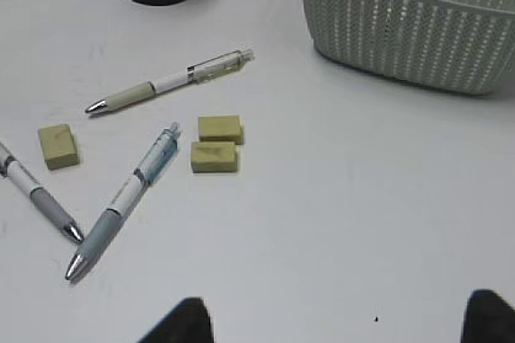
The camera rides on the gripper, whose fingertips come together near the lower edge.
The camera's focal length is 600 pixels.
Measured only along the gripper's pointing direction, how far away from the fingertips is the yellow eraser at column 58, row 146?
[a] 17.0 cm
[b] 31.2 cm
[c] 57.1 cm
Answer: [b] 31.2 cm
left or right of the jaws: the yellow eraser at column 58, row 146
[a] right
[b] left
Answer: [b] left
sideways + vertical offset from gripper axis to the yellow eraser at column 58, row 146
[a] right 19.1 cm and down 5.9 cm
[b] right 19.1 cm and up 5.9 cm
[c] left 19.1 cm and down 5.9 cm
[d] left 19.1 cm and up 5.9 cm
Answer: [c] left 19.1 cm and down 5.9 cm
